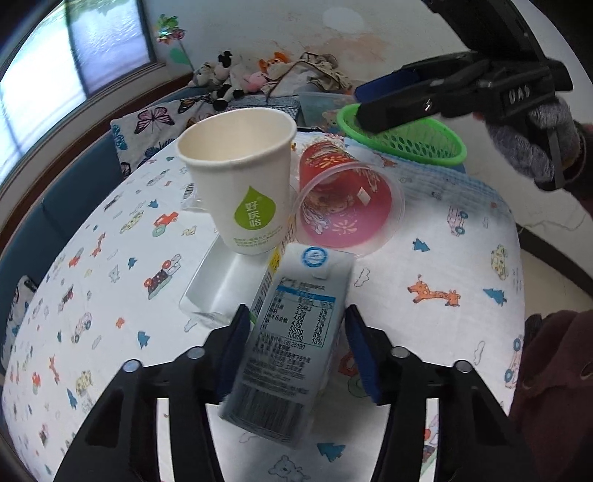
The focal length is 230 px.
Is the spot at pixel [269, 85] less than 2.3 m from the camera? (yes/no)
Yes.
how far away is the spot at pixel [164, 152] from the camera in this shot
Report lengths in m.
0.425
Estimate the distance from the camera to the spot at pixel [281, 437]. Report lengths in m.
0.074
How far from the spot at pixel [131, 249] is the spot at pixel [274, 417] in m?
0.276
